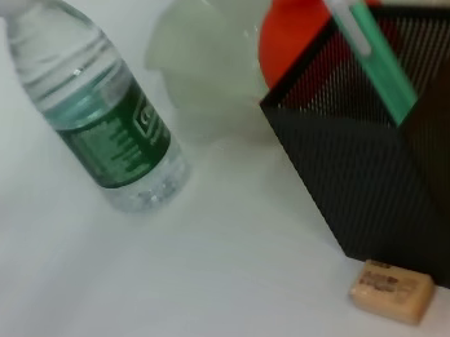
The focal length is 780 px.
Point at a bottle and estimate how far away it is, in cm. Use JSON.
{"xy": [100, 114], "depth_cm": 45.7}
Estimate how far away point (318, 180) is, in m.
0.360
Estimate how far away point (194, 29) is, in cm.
56.7
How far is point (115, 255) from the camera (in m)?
0.487
